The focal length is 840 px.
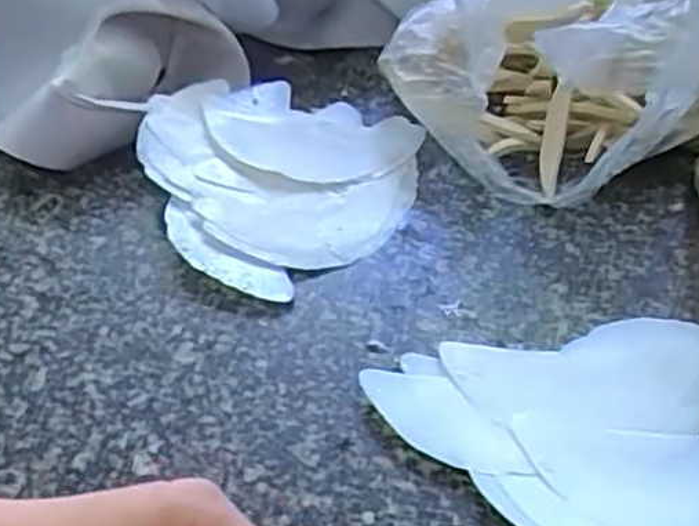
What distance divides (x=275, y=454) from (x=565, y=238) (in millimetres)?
198

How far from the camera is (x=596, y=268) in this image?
0.425 meters

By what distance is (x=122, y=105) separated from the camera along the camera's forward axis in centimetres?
49.7

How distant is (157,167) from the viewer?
467mm

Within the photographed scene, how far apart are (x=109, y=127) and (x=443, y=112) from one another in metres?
0.194

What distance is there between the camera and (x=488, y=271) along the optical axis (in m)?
0.430

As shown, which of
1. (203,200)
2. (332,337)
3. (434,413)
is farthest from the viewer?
(203,200)

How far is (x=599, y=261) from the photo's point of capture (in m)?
0.429

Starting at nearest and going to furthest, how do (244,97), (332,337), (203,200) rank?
1. (332,337)
2. (203,200)
3. (244,97)

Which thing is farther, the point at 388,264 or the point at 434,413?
the point at 388,264

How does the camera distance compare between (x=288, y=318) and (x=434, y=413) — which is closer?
(x=434, y=413)

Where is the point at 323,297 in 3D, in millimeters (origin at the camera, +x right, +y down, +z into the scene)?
(-13, 18, 424)

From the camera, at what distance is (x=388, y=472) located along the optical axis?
0.343 m

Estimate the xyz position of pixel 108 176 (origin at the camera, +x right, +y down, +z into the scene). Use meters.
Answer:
(-0.139, -0.050, 0.504)

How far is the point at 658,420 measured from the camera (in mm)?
349

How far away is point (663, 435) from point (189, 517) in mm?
210

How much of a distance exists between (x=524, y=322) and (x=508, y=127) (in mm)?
147

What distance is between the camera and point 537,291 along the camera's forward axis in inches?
16.37

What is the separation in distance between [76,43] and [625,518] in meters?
0.404

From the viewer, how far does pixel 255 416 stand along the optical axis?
1.215 ft

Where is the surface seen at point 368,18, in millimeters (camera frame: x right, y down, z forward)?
(14, -170, 591)

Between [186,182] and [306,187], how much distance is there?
6.4 centimetres

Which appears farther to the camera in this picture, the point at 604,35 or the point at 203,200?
the point at 203,200
